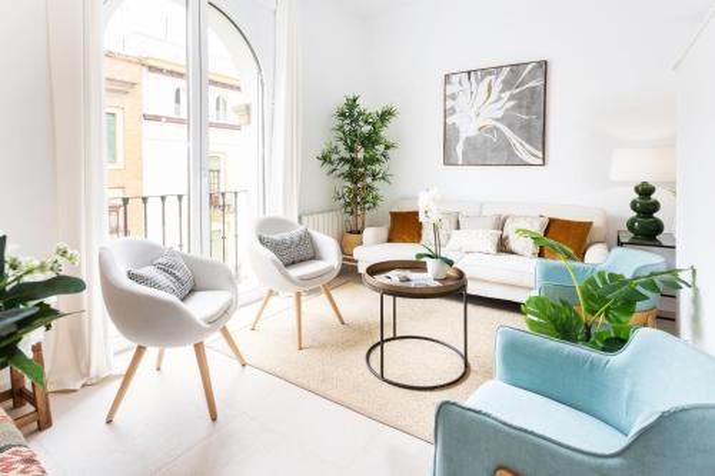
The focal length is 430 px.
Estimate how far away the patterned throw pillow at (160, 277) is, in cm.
245.7
